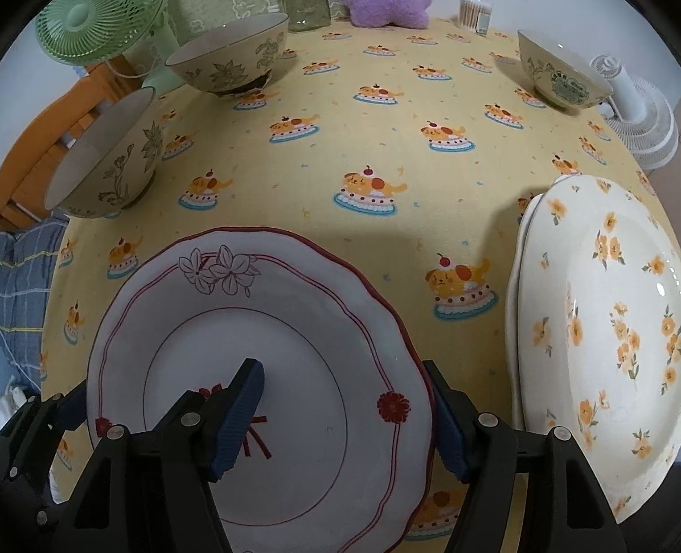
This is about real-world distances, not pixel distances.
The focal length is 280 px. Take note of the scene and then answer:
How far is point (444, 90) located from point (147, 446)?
308 millimetres

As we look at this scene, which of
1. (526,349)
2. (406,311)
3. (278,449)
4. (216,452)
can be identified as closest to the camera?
(216,452)

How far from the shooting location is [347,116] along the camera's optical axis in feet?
0.615

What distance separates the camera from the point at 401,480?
0.076 meters

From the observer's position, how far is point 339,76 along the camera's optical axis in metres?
0.216

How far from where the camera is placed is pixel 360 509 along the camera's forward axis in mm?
77

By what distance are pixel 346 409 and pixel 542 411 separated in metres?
0.078

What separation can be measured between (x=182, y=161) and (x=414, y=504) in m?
0.268

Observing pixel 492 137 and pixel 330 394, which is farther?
pixel 492 137

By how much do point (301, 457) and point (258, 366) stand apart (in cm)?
4.6

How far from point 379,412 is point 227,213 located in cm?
14.4

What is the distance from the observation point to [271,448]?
0.343 feet

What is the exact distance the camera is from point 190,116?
22.1cm

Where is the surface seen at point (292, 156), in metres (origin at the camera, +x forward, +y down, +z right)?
(0.175, -0.083, -0.033)

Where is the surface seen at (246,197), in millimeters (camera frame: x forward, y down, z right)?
(165, -52, -60)

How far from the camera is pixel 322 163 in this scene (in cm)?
17.0

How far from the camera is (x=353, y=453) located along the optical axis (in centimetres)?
9.4

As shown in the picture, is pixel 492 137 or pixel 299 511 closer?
pixel 299 511

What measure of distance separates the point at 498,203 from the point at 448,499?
17.0 centimetres

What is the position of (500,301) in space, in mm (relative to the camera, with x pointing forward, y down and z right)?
(126, 12, 84)

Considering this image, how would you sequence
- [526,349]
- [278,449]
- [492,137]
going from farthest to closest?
[492,137] > [278,449] > [526,349]

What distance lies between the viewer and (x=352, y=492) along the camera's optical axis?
0.084 metres
